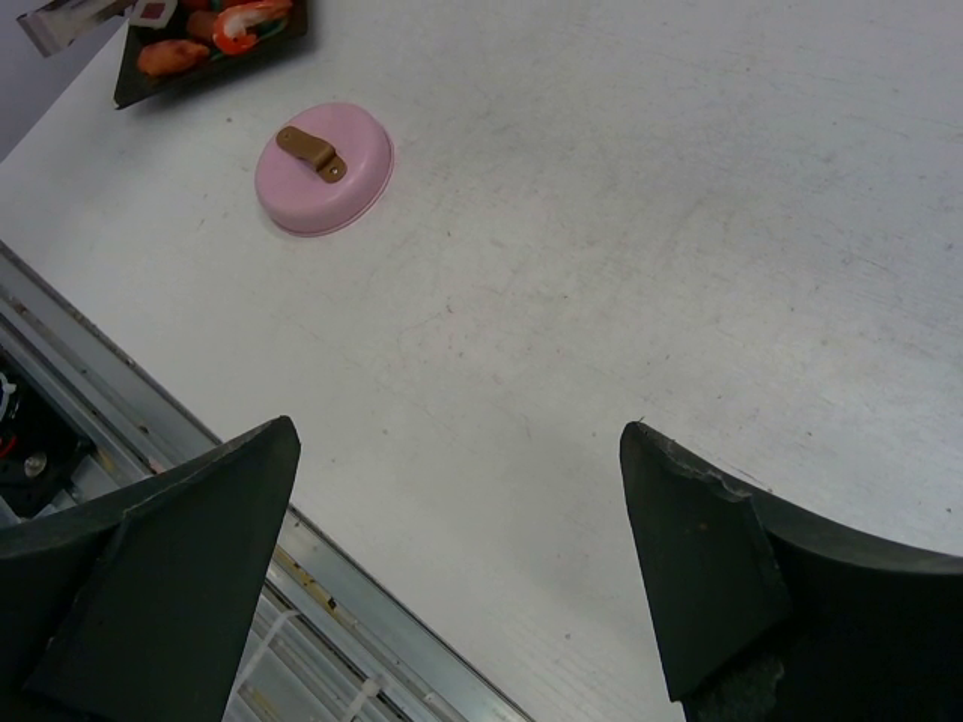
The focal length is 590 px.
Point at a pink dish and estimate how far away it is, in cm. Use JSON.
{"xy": [306, 203], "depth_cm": 42.3}
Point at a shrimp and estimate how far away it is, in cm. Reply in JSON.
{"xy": [232, 38], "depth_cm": 50.9}
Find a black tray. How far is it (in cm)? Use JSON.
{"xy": [136, 86], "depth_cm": 54.1}
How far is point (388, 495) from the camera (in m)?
0.346
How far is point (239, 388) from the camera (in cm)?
40.9
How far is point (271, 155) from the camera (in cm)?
44.9
